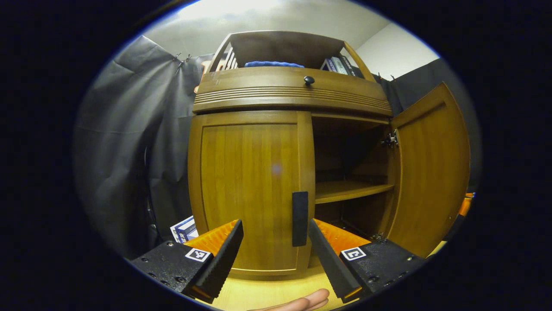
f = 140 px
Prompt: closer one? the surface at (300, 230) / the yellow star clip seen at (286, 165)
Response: I don't see any yellow star clip in this image.

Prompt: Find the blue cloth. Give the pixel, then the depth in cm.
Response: (273, 64), 30.7 centimeters

